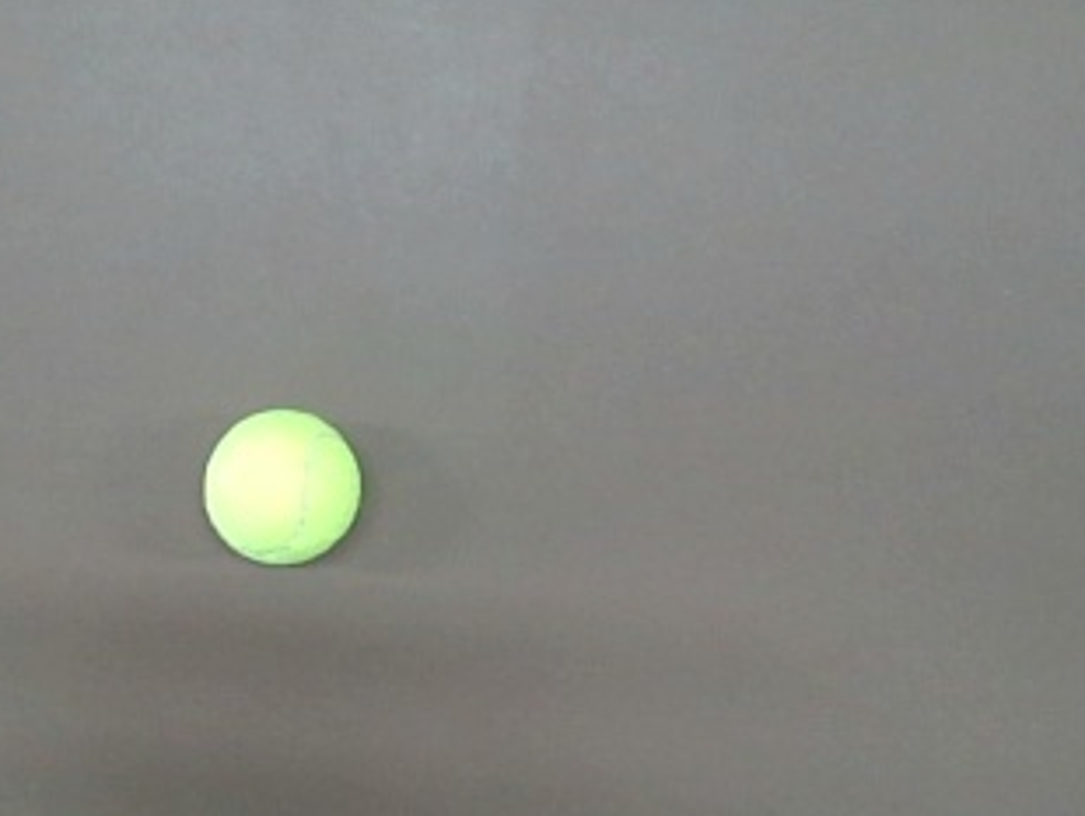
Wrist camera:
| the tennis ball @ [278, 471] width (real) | 6 cm. |
